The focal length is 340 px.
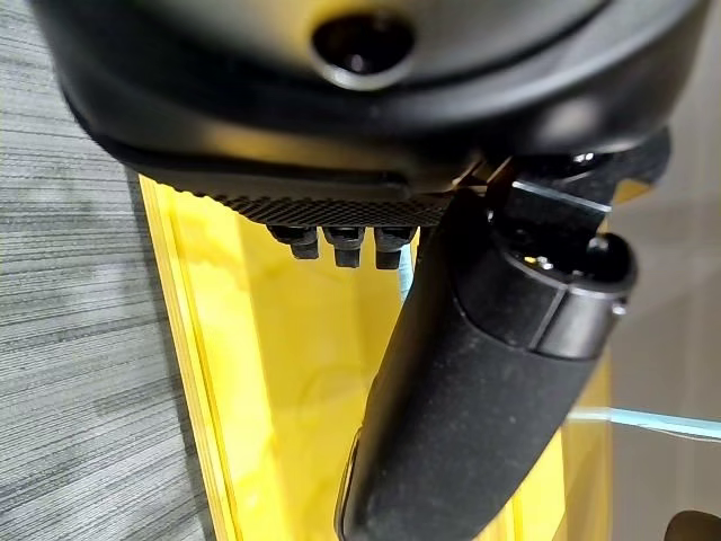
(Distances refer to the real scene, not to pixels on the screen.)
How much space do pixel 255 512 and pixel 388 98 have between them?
58.9cm

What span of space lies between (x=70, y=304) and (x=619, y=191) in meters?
0.651

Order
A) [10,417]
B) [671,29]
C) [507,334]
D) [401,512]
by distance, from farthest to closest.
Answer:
[10,417] > [401,512] > [507,334] > [671,29]

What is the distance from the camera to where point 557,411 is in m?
0.067

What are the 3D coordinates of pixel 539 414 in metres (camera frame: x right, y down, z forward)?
(0.032, 0.025, 0.067)

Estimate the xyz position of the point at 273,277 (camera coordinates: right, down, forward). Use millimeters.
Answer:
(-156, -10, 510)

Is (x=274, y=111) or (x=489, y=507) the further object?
(x=489, y=507)

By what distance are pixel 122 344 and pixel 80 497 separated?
22.7 cm

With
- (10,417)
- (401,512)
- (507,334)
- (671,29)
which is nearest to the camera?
(671,29)

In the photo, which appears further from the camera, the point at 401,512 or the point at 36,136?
the point at 36,136

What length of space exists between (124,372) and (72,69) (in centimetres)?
63.5

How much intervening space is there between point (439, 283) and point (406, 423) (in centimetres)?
3.3

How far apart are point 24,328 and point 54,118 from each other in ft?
0.968

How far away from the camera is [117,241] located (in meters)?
0.534

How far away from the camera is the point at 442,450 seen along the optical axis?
0.075m

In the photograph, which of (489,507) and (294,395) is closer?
(489,507)

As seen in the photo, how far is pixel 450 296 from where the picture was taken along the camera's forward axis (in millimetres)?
65

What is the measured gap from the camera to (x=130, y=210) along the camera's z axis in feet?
1.792

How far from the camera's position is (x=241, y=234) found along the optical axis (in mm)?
472

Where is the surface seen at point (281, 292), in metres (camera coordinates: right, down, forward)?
(-0.148, 0.012, 0.521)

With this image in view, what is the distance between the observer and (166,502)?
58.6cm

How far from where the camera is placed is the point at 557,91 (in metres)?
0.045

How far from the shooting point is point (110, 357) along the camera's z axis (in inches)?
20.73
